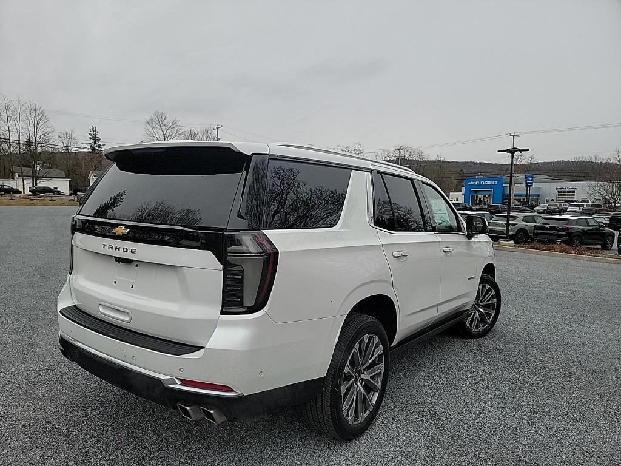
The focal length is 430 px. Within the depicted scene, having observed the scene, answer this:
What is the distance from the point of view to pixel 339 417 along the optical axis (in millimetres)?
2693

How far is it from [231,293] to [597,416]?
119 inches

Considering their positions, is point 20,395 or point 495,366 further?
point 495,366

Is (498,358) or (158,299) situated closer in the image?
(158,299)

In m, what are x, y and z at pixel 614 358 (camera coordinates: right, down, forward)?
(3.22, 1.33, 4.57)

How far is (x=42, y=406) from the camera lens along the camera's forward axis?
320cm

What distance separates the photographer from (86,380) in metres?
3.64

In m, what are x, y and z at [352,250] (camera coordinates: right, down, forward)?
(0.26, 0.11, 2.74)

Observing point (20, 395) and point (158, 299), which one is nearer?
point (158, 299)

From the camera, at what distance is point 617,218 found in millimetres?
31438

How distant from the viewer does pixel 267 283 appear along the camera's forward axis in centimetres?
222

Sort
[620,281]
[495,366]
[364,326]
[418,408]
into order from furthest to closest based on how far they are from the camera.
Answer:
1. [620,281]
2. [495,366]
3. [418,408]
4. [364,326]

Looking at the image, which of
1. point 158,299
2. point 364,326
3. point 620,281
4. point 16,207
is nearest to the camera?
point 158,299

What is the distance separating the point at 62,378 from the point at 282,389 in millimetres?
2396

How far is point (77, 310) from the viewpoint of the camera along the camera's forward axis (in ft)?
9.44

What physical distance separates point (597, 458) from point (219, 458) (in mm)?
2382

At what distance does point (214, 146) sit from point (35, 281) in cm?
665

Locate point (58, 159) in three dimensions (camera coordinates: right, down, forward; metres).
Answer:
(-45.52, -13.31, 78.00)

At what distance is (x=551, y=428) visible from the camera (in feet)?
10.1

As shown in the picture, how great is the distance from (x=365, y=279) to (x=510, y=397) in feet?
6.01

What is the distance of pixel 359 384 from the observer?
2.90 m

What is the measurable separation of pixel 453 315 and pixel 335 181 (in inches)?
89.3

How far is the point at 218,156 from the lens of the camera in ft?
8.07
